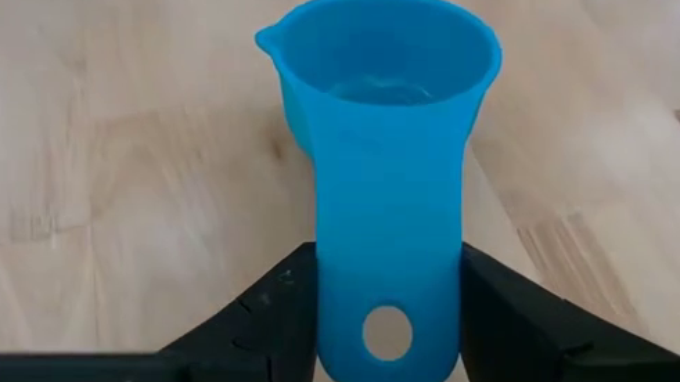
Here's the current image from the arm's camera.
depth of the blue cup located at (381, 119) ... 10.5 cm
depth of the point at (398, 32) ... 15.3 cm
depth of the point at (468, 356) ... 8.9 cm
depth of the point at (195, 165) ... 16.5 cm
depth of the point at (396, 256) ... 9.0 cm
